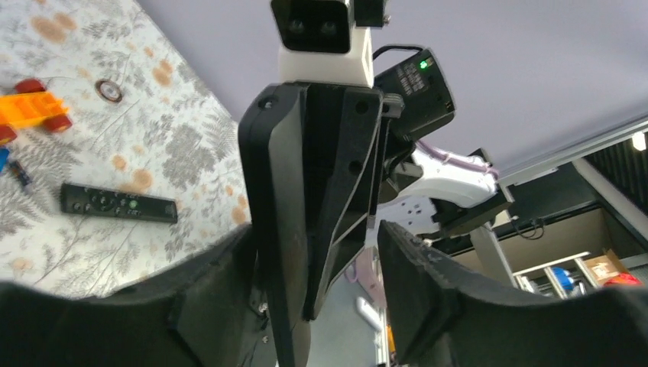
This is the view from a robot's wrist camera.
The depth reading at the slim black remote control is 39.8 cm.
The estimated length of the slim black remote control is 14.9 cm.
